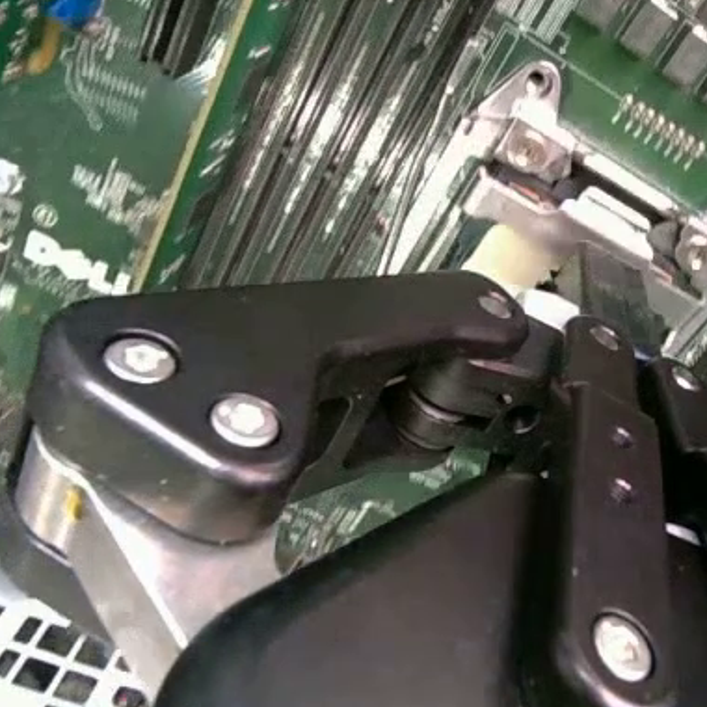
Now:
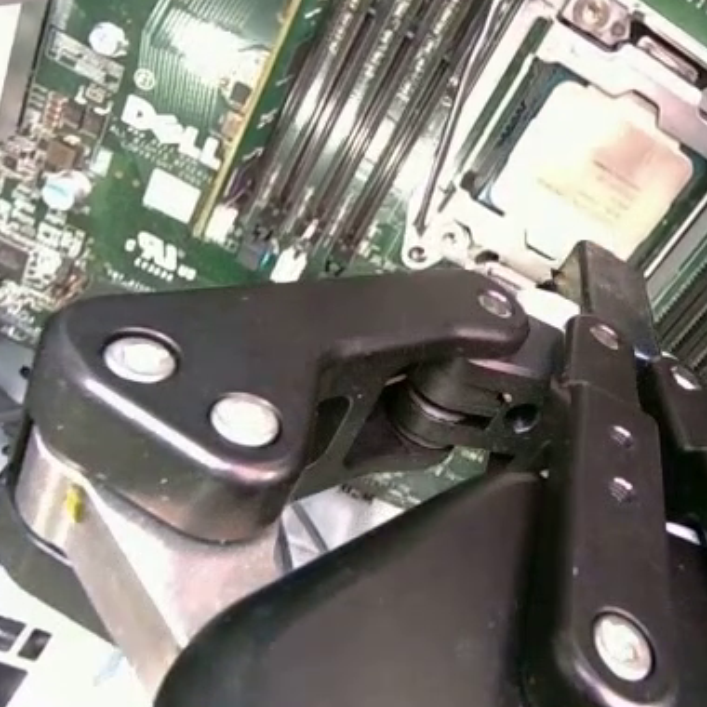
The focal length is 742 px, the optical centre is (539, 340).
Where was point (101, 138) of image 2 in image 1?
[3, 274]
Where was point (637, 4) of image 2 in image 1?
[577, 144]
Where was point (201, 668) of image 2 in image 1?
on the gripper
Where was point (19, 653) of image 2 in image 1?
out of view
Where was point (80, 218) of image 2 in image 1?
out of view
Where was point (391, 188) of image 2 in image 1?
hidden
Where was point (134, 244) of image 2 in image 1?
hidden
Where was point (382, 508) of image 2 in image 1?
hidden
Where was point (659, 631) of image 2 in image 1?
on the gripper
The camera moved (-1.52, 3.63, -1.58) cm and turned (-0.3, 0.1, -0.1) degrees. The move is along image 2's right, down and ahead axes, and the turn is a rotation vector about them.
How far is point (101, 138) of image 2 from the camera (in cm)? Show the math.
Match in image 1: (3, 274)
Lens distortion: too large to triangulate
Depth ≈ 19.5 cm
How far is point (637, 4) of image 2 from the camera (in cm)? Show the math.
Match in image 1: (577, 144)
Lens distortion: small
With the camera's turn undone = (577, 144) rotated by (0.3, -0.1, 0.1) degrees = (576, 140)
Disparity in y = 140 − 4 = 136 px
Pixels from centre = 140 − 340 = -200 px
Depth = (focal length × move down − pixels from centre × move ahead) / disparity = (742 × 3.63 − (-200) × (-1.58)) / 136 = (2693.46 − 316) / 136 = 2377.46 / 136 = 17.5 cm
